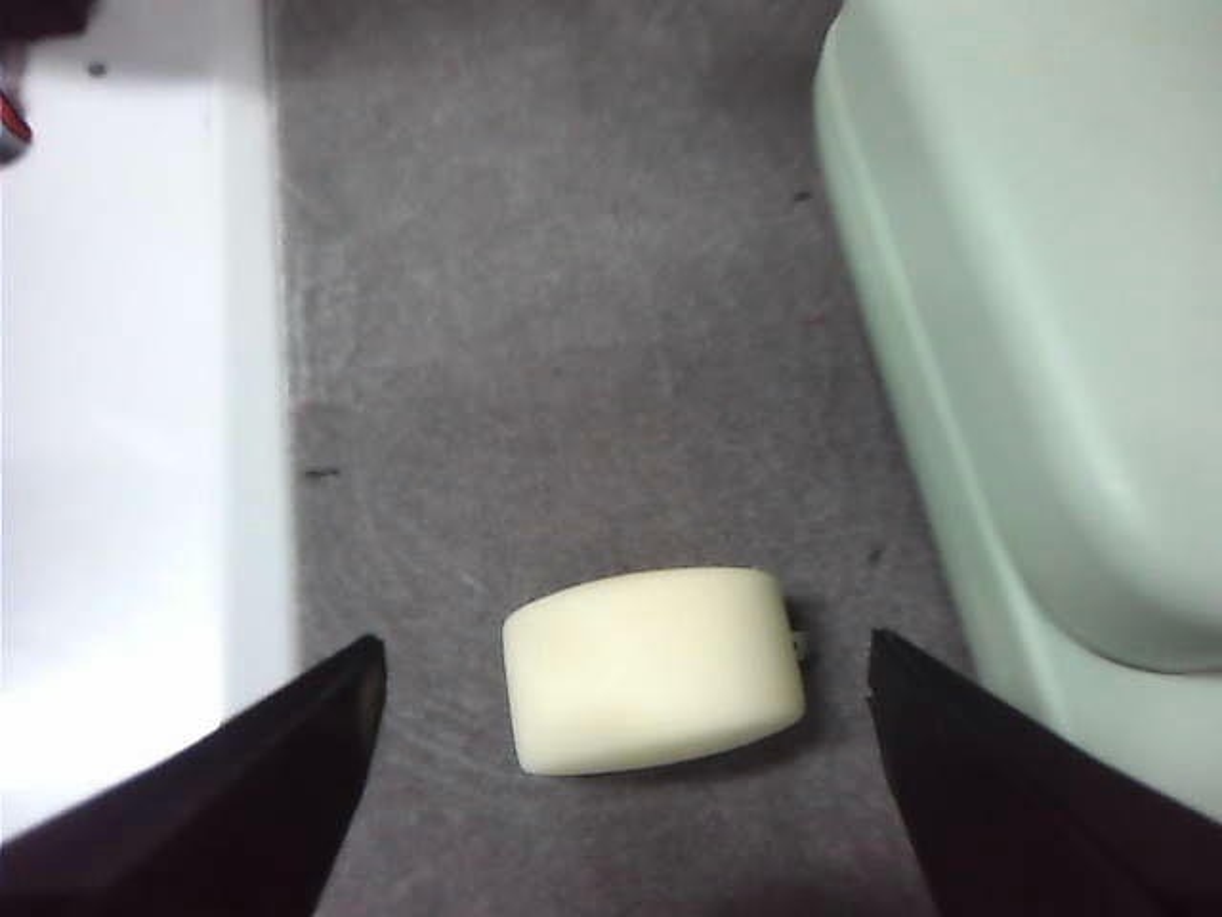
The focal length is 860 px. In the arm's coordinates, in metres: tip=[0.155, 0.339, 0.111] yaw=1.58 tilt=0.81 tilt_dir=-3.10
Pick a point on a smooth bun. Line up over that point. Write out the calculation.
Smooth bun: at (653, 669)
Where the gripper would land: (636, 711)
Error right in the image: about 0.003 m
Error up in the image: about 0.008 m
Image right, in the arm's axes = (cos(yaw), sin(yaw)) = (cos(1.58), sin(1.58)) = (-0.009, 1.000)
Image up, in the arm's axes = (-sin(yaw), cos(yaw)) = (-1.000, -0.009)
Move = error right * image right + error up * image up = 0.003 * (-0.009, 1.000) + 0.008 * (-1.000, -0.009) = (-0.008, 0.003) m
Goal = tip + move = (0.155, 0.339) + (-0.008, 0.003) = (0.147, 0.342) m
Distance to move = sqrt((-0.008)^2 + 0.003^2) = 0.009 m
Lined up before moving (within 0.02 m)? 0.009 < 0.02, so yes
